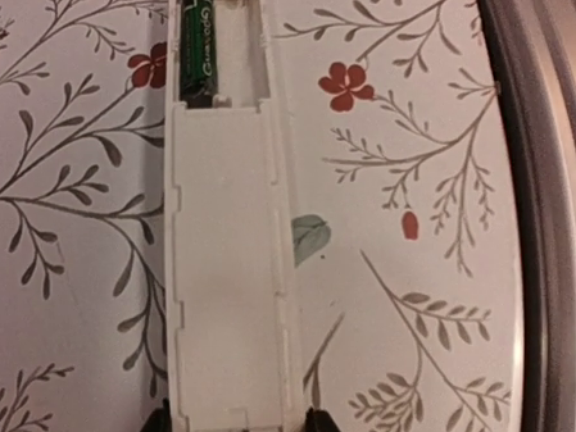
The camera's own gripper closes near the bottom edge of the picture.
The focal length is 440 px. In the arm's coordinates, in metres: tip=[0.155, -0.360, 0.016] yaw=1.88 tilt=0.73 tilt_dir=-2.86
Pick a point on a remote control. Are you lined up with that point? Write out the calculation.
Remote control: at (230, 290)
Where the gripper would land if lowered vertically: (240, 428)
Error right in the picture ≈ -0.003 m
Error up in the picture ≈ 0.033 m
Picture right, in the arm's axes = (cos(yaw), sin(yaw)) = (cos(1.88), sin(1.88)) = (-0.304, 0.953)
Picture up, in the arm's axes = (-sin(yaw), cos(yaw)) = (-0.953, -0.304)
Move = error right × picture right + error up × picture up = -0.003 × (-0.304, 0.953) + 0.033 × (-0.953, -0.304) = (-0.031, -0.013) m
Target = tip + move = (0.155, -0.360) + (-0.031, -0.013) = (0.124, -0.373) m
Distance to move = √((-0.031)² + (-0.013)²) = 0.034 m
Lined up (within 0.02 m)? 0.034 ≥ 0.02, so no
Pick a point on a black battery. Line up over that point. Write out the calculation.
Black battery: at (200, 40)
Where the gripper would land if lowered vertically: (240, 428)
Error right in the picture ≈ -0.011 m
Error up in the picture ≈ 0.099 m
Picture right, in the arm's axes = (cos(yaw), sin(yaw)) = (cos(1.88), sin(1.88)) = (-0.304, 0.953)
Picture up, in the arm's axes = (-sin(yaw), cos(yaw)) = (-0.953, -0.304)
Move = error right × picture right + error up × picture up = -0.011 × (-0.304, 0.953) + 0.099 × (-0.953, -0.304) = (-0.091, -0.041) m
Target = tip + move = (0.155, -0.360) + (-0.091, -0.041) = (0.064, -0.401) m
Distance to move = √((-0.091)² + (-0.041)²) = 0.100 m
Already lined up (within 0.02 m)? 0.100 ≥ 0.02, so no
